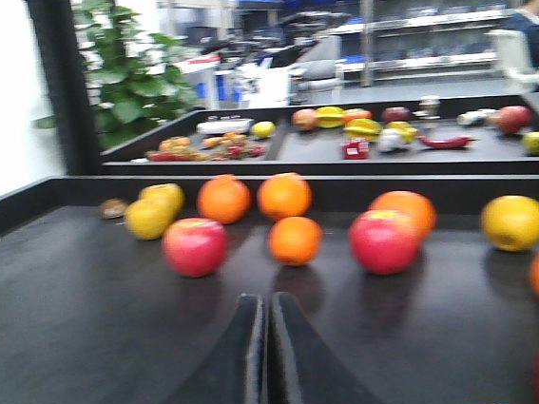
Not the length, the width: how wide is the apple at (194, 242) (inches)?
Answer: Roughly 3.8 inches.
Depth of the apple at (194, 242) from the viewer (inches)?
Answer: It's about 27.3 inches away.
